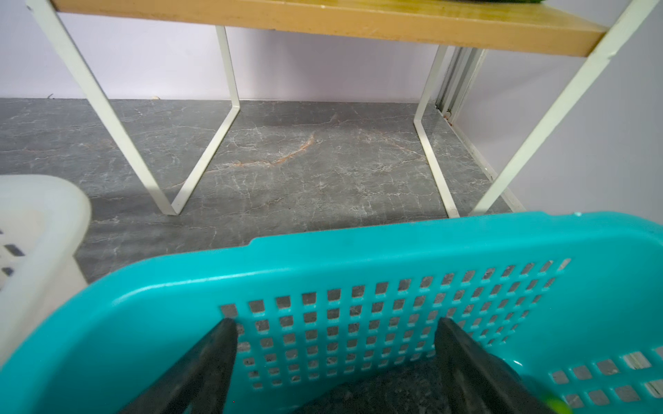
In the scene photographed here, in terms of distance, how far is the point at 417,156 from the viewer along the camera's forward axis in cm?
31.2

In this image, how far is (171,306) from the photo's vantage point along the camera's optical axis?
0.07m

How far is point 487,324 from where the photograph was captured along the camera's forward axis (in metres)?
0.13

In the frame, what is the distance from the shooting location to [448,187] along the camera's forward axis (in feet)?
0.91

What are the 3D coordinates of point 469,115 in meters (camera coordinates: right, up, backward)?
(0.241, 0.141, -0.419)

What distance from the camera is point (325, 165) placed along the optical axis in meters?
0.29

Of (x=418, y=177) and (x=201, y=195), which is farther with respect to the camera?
(x=418, y=177)

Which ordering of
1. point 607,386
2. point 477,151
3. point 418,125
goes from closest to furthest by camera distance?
point 607,386 → point 418,125 → point 477,151

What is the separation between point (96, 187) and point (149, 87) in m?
0.23

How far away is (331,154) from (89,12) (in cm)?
22.4

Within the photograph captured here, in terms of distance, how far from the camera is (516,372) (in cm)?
15.7

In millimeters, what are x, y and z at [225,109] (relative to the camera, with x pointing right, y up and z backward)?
(-169, 130, -360)

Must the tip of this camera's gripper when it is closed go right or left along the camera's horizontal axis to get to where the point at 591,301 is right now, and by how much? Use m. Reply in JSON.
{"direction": "right", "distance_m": 0.127}

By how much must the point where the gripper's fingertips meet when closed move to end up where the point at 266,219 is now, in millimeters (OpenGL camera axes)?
(-67, 32, -137)

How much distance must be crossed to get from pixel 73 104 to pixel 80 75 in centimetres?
32.6

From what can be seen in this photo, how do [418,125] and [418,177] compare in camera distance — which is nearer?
[418,177]

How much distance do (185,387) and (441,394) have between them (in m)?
0.15

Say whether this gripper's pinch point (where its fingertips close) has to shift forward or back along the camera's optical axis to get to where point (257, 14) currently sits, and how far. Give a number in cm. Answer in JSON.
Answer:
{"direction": "forward", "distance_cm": 1.8}

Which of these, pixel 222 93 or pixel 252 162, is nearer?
pixel 252 162

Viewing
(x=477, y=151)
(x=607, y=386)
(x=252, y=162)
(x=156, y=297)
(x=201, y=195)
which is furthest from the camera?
(x=477, y=151)

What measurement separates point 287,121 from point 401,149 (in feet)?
0.56

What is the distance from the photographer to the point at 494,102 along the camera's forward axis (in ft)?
1.20

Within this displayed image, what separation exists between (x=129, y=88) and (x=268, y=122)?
25.5cm

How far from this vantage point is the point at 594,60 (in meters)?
0.12

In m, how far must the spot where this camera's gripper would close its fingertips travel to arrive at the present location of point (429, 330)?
0.07

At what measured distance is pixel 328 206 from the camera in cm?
24.5

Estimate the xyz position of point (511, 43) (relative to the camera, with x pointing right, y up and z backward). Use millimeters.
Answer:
(90, 74, -118)
